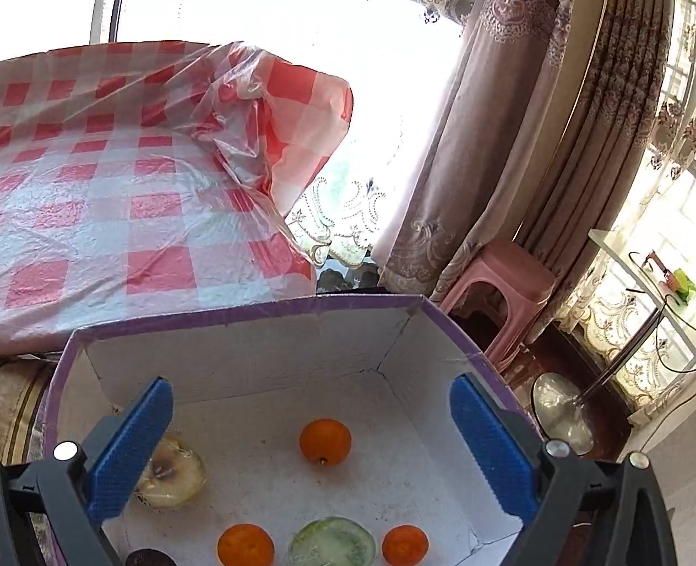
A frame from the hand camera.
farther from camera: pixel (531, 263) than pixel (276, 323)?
Yes.
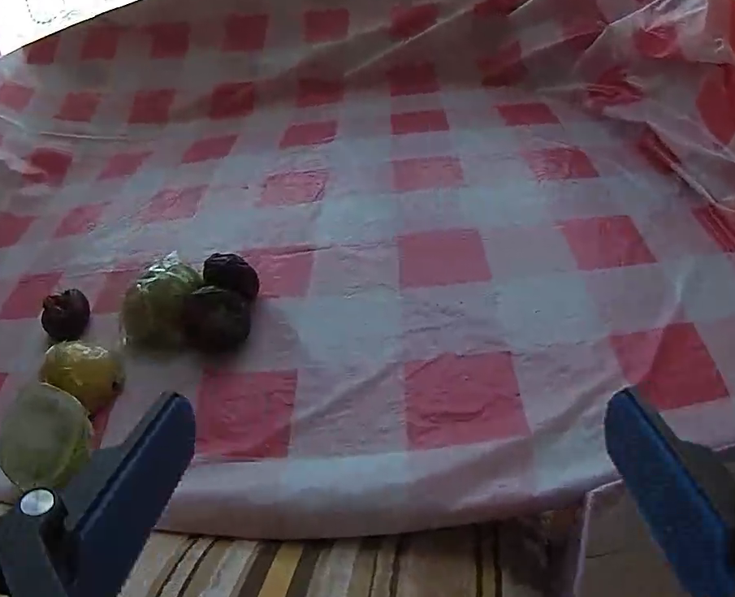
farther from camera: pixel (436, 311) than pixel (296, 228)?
No.
